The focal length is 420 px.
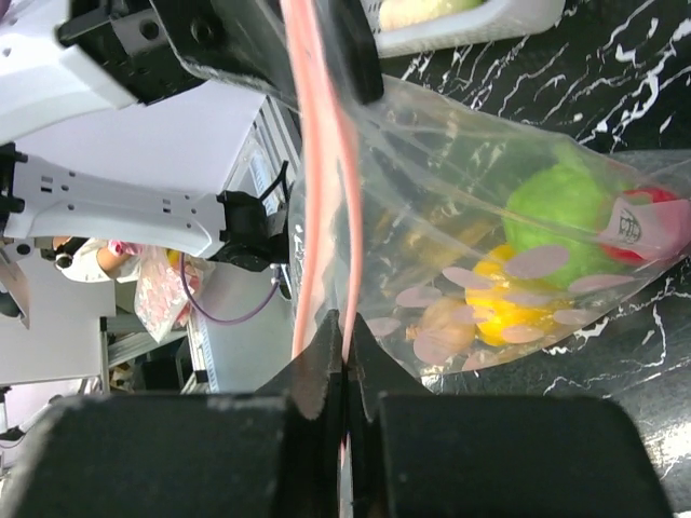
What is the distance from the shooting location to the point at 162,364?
2.749 metres

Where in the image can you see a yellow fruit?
(513, 308)

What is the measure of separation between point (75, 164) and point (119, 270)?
869mm

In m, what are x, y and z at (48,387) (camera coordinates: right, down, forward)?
(-1.708, 0.704, 2.365)

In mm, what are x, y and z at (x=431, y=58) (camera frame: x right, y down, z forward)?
(85, -215, 440)

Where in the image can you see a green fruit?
[556, 210]

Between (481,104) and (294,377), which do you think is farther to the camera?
(481,104)

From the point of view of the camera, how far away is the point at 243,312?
76.8 cm

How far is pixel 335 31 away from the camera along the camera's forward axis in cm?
6.9

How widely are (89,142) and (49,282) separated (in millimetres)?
1826

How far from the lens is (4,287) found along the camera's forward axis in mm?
704

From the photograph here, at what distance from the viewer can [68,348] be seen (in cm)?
208.5

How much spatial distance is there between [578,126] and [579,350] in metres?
0.169

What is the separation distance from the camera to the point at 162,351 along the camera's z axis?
2751 mm

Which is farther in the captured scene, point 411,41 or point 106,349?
point 106,349

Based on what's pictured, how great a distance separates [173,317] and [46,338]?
1.572 metres

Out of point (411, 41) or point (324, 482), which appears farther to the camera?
point (411, 41)

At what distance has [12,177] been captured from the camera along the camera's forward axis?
35.3 centimetres

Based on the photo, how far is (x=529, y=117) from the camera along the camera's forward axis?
35.1cm
